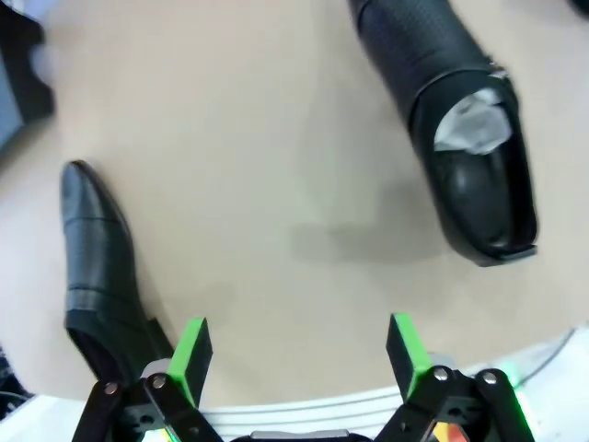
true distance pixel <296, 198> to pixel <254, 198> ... 38 millimeters
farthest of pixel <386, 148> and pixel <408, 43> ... pixel <386, 148>
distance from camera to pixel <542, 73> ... 213 millimeters
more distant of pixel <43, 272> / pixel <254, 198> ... pixel <43, 272>
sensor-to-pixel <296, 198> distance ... 286 millimeters
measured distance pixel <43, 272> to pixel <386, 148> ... 477 millimeters
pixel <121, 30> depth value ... 287 millimeters
